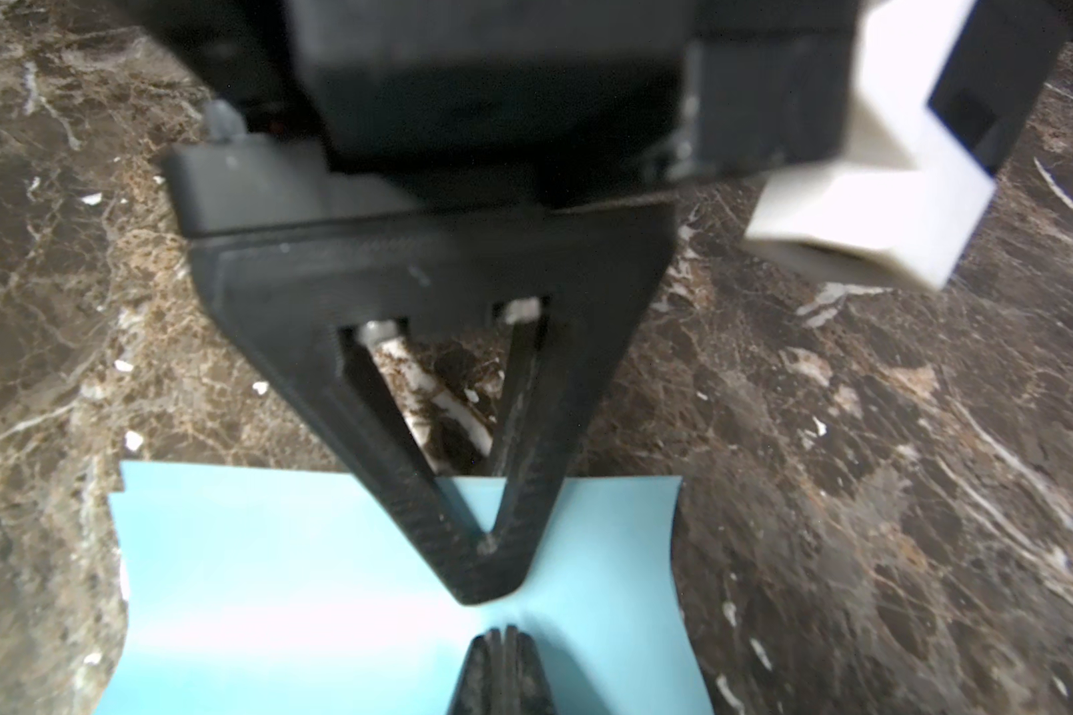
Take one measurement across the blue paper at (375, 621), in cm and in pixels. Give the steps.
Physical span ≈ 12.7 cm
Opposite edges: (129, 621), (681, 621)
Apparent span = 681 - 129 = 552 px
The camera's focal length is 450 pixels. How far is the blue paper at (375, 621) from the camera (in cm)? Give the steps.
Distance from the camera = focal length * physical span / apparent span = 450 * 12.7 / 552 = 10.4 cm
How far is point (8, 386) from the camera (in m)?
0.128
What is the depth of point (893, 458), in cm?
13.4
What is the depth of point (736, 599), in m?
0.111
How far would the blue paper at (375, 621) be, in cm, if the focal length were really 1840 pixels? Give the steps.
Distance from the camera = focal length * physical span / apparent span = 1840 * 12.7 / 552 = 42.3 cm
